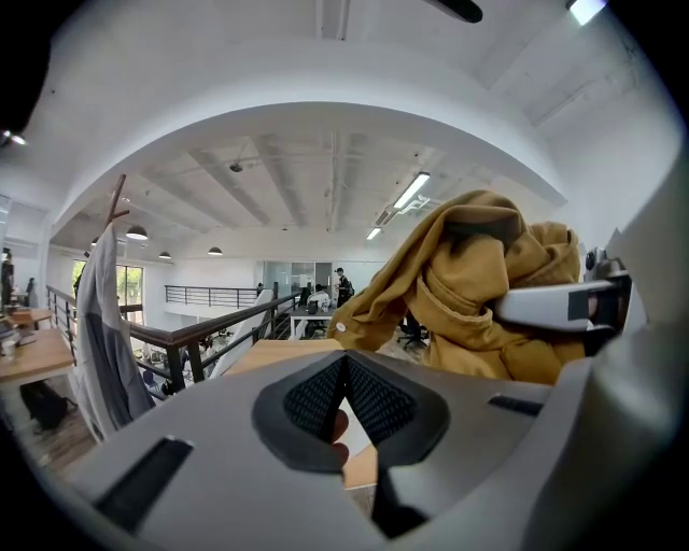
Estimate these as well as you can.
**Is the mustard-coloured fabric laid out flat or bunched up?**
It is bunched up, with many folds.

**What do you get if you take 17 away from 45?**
Taking 17 away from 45 leaves 28.

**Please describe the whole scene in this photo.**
A gripper's dark, textured fingers are in the foreground of a bright office with white walls and ceiling, and a bunched mustard-coloured cloth is held up on the right. On the left, a grey and white garment hangs from a wooden coat stand beside a dark railing. Desks and people can be seen further back.

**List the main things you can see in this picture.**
There are dark gripper fingers, a mustard-coloured cloth, a coat stand with a garment on it, dark railings, desks, ceiling lights and people in the background.

**What is the depth value of the black railing seen at (216, 328)? A rough figure will do.**
Approximately 3 ft

